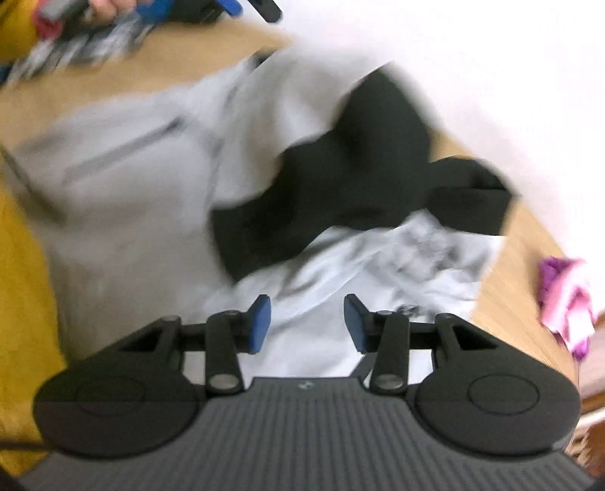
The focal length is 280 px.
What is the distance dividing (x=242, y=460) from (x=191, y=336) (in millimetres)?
58

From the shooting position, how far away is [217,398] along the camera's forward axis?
5.6 cm

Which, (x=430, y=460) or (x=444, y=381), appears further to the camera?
(x=444, y=381)

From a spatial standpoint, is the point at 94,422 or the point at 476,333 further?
the point at 476,333

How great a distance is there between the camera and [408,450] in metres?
0.041

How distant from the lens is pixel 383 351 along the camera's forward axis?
77mm

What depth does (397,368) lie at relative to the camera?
0.222 ft

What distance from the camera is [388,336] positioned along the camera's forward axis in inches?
3.38

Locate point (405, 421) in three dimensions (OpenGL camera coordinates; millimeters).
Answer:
(20, -33, -48)

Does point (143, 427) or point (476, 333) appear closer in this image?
point (143, 427)

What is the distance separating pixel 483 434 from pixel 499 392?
0.015 metres

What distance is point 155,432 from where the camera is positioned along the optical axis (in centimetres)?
4.3

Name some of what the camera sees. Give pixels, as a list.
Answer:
- mustard-yellow fabric [22,283]
- worktop [521,264]
- black garment [340,181]
- pink-and-purple cloth [565,302]
- grey garment [132,181]

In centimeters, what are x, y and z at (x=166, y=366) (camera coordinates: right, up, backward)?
(-3.7, -2.7, -6.3)

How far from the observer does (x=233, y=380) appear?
2.43 inches

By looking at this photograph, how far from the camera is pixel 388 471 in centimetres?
3.7

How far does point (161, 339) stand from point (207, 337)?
0.016m
